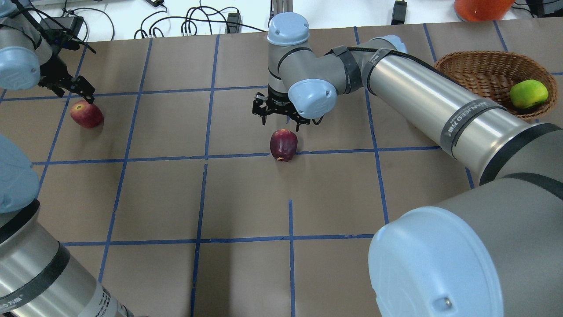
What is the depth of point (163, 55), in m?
1.06
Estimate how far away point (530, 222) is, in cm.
21.6
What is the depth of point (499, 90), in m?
0.91
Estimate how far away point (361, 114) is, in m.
0.93
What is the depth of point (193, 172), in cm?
87.5
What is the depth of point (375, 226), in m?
0.79
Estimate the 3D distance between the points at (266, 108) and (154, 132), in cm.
39.2
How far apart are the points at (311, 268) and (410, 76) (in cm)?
50.7
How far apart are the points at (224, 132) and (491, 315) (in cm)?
81.3
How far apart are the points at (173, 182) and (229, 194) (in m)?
0.17
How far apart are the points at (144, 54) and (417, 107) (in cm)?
98.4
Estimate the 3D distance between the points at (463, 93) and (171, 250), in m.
0.72
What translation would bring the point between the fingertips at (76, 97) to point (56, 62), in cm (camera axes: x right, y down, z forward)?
4.3, -5.7, -13.7
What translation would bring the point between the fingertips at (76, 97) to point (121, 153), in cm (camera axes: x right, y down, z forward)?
10.5, 15.6, 4.1
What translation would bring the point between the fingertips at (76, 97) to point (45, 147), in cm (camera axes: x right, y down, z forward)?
-14.6, 13.8, 7.2
